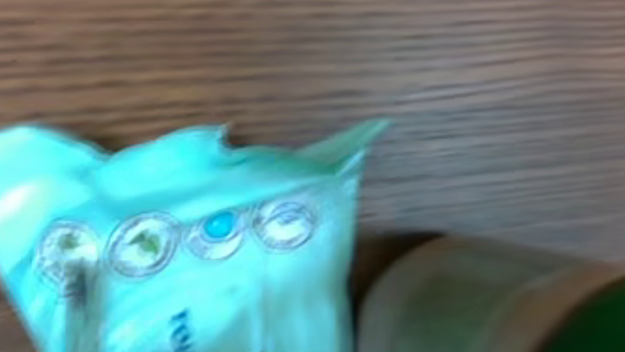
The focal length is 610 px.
Let me know the depth of the point at 244,293. about 120 mm
Along the viewing direction, how far away is the point at 126,55? about 136 mm
what's the real distance the point at 145,337 to the point at 15,341 about 38 mm
Say which is more distant from the camera: the point at 60,343 or the point at 21,343. the point at 21,343
